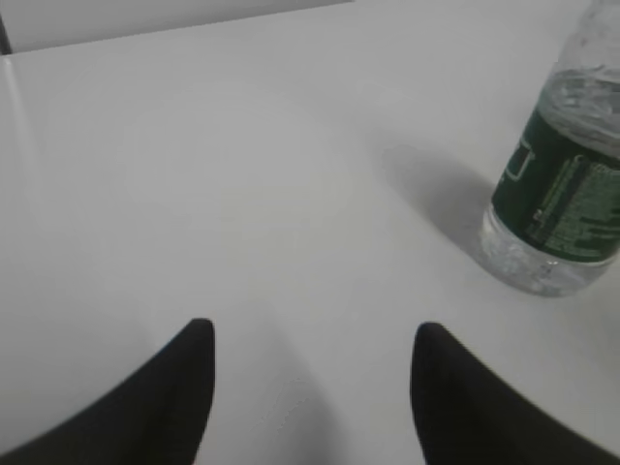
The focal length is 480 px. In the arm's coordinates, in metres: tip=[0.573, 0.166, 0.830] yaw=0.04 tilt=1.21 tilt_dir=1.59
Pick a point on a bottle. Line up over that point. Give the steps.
Bottle: pixel (562, 214)
Spot straight below the gripper: (307, 445)
Error right in the picture ≈ 0.099 m
Error up in the picture ≈ 0.076 m
Picture right, in the arm's axes = (cos(yaw), sin(yaw)) = (cos(0.04), sin(0.04)) = (0.999, 0.040)
Picture up, in the arm's axes = (-sin(yaw), cos(yaw)) = (-0.040, 0.999)
Move = error right × picture right + error up × picture up = 0.099 × (0.999, 0.040) + 0.076 × (-0.040, 0.999) = (0.096, 0.080) m
New position = tip + move = (0.573, 0.166) + (0.096, 0.080) = (0.669, 0.246) m
Length of the move = √(0.096² + 0.080²) = 0.125 m
Lined up before moving (within 0.02 m)? 0.125 ≥ 0.02, so no
